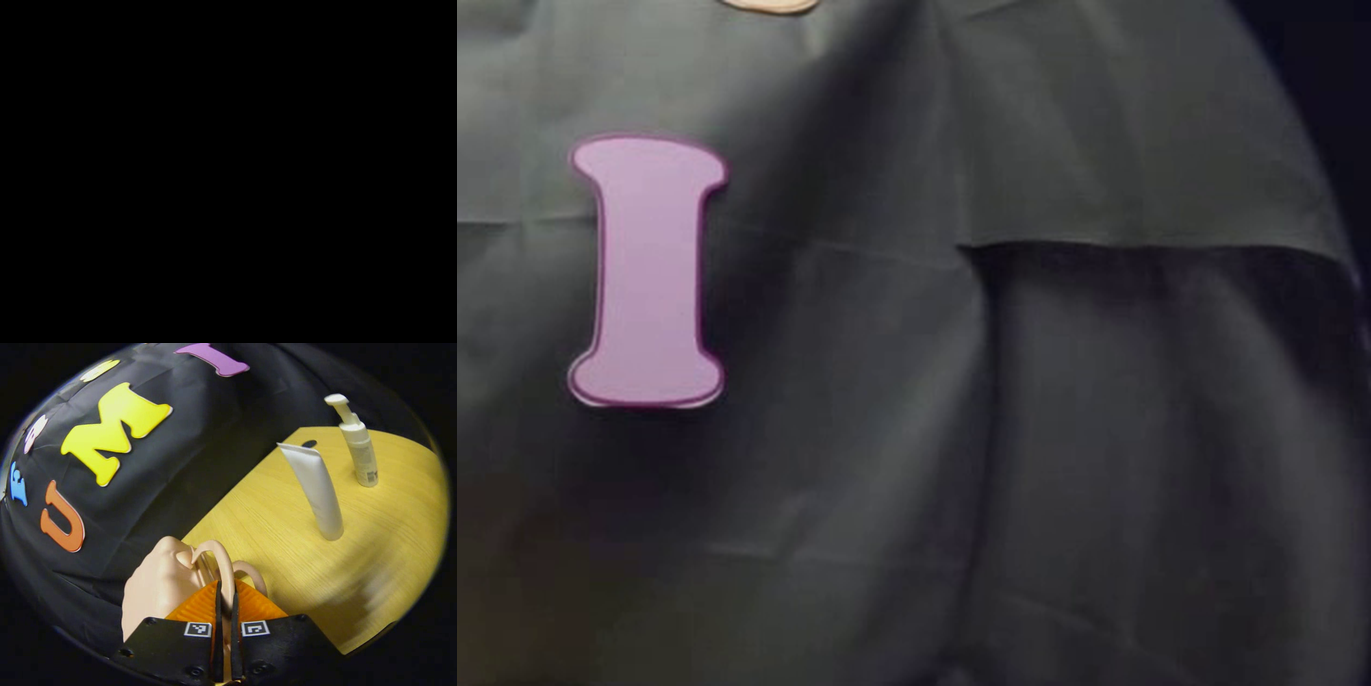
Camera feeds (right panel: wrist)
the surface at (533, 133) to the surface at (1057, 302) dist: 0.619 metres
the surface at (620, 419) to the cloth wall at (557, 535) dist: 0.153 metres
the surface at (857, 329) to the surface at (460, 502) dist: 0.489 metres
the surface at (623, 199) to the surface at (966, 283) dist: 0.424 metres
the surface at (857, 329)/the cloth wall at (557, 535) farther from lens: the surface at (857, 329)
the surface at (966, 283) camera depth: 0.918 metres
